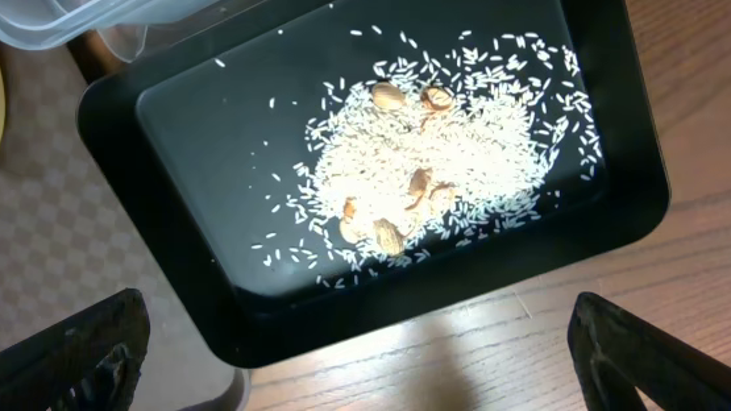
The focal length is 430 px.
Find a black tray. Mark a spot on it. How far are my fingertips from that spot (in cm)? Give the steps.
Where the fingertips would meet: pixel (351, 329), depth: about 9.5 cm
Black tray: pixel (177, 116), depth: about 25.5 cm
Forward = object depth - fingertip depth = 25.5 - 9.5 = 16.0 cm
Right of the fingertips: about -10.5 cm
Down from the fingertips: about -6.8 cm
Total distance = sqrt(forward^2 + right^2 + down^2) = sqrt(16.0^2 + (-10.5)^2 + (-6.8)^2) = 20.3 cm
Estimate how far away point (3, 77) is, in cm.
25.3
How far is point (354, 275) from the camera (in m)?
0.281
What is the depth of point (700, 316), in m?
0.282
